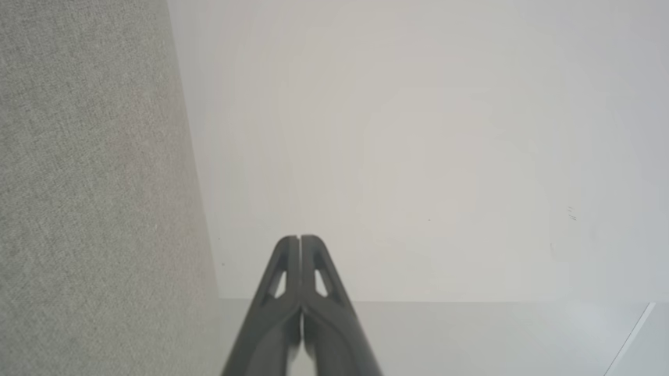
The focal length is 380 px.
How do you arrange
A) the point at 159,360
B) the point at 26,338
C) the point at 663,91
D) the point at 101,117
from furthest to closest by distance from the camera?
the point at 663,91 > the point at 159,360 > the point at 101,117 > the point at 26,338

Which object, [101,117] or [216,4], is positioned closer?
[101,117]

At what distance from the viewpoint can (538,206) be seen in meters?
0.638

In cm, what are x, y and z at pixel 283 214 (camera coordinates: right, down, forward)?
(-9.7, 5.0, 72.9)

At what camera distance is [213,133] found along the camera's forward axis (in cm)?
64.7

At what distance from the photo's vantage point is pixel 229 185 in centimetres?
70.6

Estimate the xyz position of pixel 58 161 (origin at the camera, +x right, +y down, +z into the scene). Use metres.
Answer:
(-0.140, -0.014, 0.182)

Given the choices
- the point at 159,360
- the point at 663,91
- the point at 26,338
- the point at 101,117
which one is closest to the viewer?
the point at 26,338

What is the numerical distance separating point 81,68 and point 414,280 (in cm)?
68.6

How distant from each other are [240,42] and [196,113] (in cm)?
14.7

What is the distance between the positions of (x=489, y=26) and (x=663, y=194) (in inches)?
14.97

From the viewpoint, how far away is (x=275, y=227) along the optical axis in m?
0.746

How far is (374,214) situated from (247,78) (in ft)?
1.046

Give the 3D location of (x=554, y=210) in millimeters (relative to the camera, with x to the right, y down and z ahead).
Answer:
(352, 35, 636)

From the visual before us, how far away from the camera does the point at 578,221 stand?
64.1cm

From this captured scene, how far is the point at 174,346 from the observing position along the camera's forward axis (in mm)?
337

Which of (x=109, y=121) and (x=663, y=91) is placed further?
(x=663, y=91)

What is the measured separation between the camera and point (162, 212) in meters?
0.310

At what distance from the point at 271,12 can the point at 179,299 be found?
40.1 centimetres

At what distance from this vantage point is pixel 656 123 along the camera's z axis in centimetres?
53.9

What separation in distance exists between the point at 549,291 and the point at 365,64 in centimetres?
53.9

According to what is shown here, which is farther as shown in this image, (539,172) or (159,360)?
(539,172)

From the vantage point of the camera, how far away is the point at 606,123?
21.54 inches
